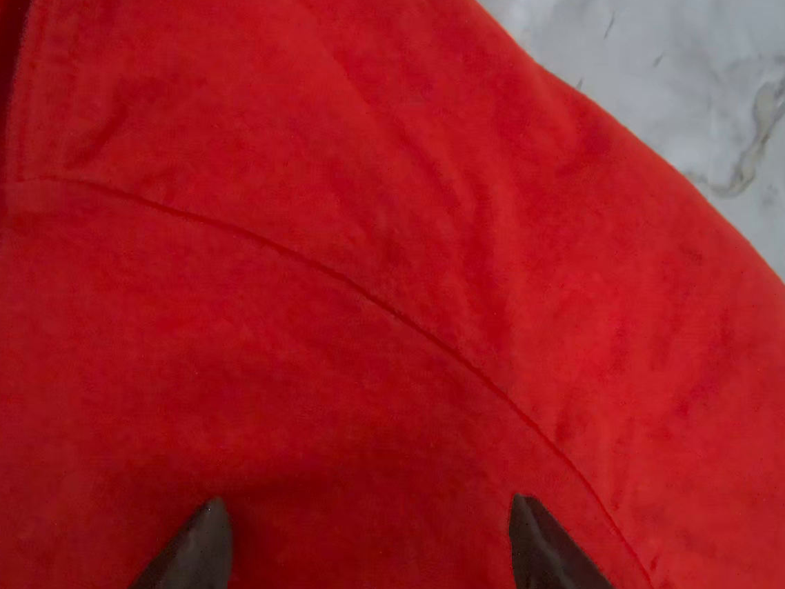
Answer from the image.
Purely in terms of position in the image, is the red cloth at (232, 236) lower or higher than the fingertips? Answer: higher
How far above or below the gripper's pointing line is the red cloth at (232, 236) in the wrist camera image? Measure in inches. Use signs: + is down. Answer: -1.8
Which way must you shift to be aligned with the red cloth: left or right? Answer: left
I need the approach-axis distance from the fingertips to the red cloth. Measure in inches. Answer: 1.3
